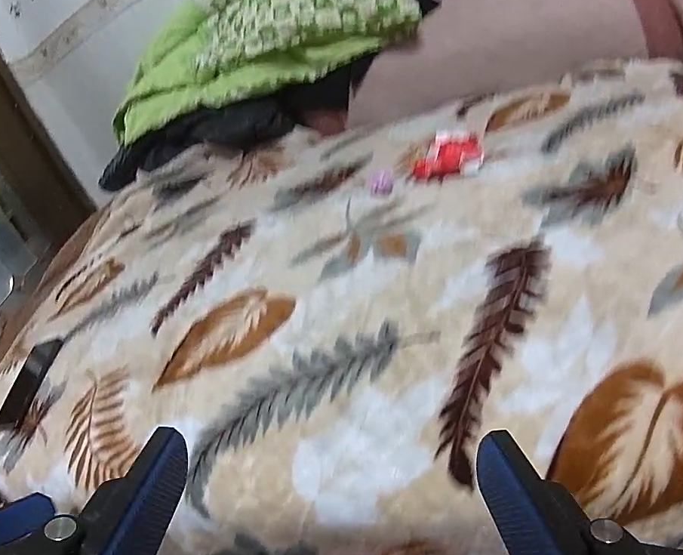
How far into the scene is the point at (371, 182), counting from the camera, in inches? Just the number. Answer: 24.4
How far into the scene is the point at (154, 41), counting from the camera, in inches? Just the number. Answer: 38.6
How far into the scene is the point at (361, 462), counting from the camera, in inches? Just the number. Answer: 11.7
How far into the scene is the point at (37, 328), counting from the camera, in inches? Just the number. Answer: 26.8
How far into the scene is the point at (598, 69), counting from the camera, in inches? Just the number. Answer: 26.5
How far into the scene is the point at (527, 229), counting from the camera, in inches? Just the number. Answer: 16.4
